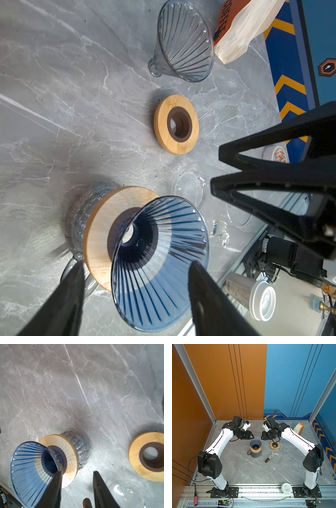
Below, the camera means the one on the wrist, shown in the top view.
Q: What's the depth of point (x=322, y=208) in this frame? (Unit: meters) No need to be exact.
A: roughly 0.13 m
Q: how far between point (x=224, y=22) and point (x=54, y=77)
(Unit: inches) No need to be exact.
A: roughly 15 in
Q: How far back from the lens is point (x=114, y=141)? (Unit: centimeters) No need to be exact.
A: roughly 29 cm
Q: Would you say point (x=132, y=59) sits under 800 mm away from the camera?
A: yes
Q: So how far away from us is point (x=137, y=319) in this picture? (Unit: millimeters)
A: roughly 138 mm
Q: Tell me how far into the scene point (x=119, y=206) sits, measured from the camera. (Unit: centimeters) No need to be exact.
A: roughly 18 cm
